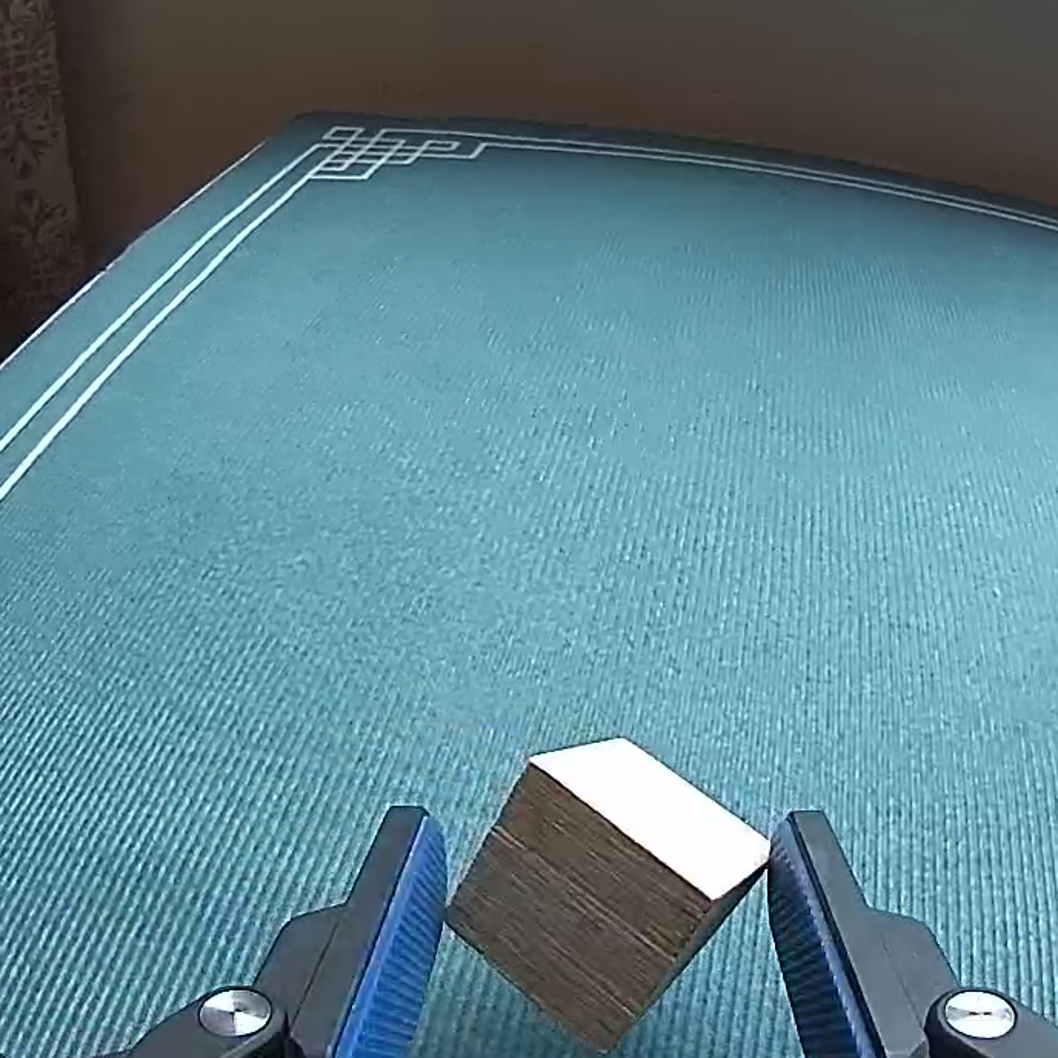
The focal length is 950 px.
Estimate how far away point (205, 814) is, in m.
0.156
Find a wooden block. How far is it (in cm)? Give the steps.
Pixel: (606, 898)
Opposite edges: (505, 802), (695, 957)
Span in pixels = √((695 - 505)² + (957 - 802)²) = 245 px
Actual span ≈ 3.2 cm
Distance from the camera = focal length · actual span / span in pixels = 950 · 3.2 / 245 = 12.4 cm
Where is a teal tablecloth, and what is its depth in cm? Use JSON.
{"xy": [752, 466], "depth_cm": 24.1}
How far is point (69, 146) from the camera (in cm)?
52.7
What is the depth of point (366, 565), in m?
0.206
